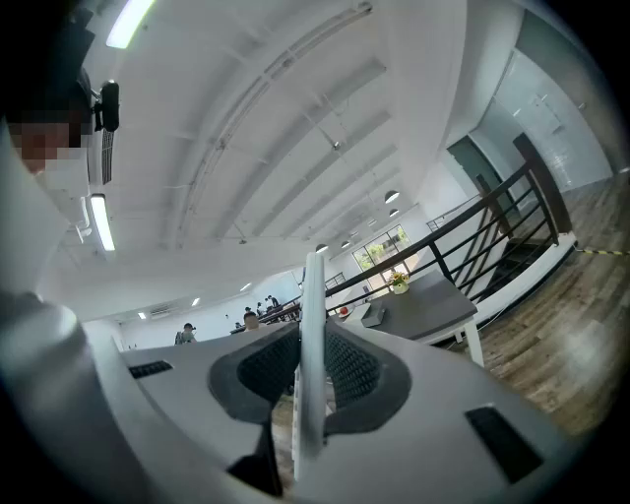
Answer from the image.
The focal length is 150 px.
Query: Depth of the spot at pixel [401, 201] from the viewer? Reply in plain English.
Result: The spot at pixel [401, 201] sits about 22.3 feet away.
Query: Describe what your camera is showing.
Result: A tilted fisheye view of a large white room shows a grey gripper in front, a table with a potted plant beside a dark railing, and a few people in the background.
Query: What's the camera's distance to the container seen at [372, 313]? Reply in plain English.
Result: 3.1 feet.
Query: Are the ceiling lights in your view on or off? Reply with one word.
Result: On
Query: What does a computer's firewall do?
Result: Filters network traffic
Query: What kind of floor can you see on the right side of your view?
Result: Wood-look plank flooring
